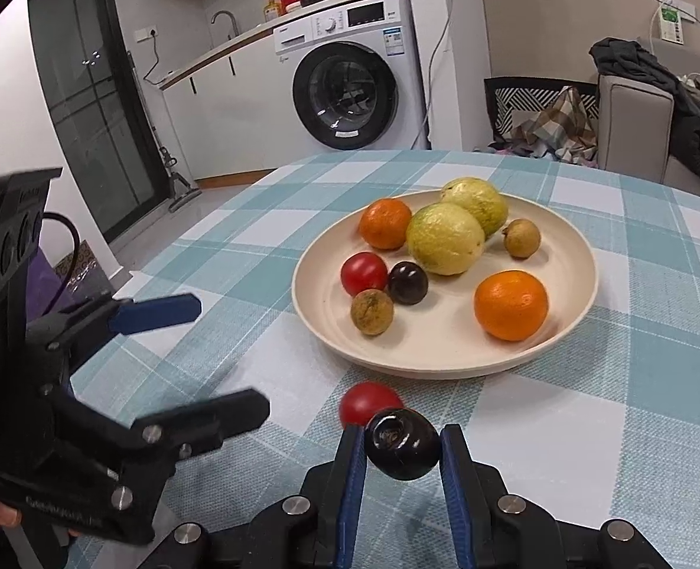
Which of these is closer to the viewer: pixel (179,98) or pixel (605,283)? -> pixel (605,283)
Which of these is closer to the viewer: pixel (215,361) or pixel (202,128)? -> pixel (215,361)
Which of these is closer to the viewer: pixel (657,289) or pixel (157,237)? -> pixel (657,289)
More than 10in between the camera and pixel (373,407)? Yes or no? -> no
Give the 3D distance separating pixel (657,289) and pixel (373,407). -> around 8.9in
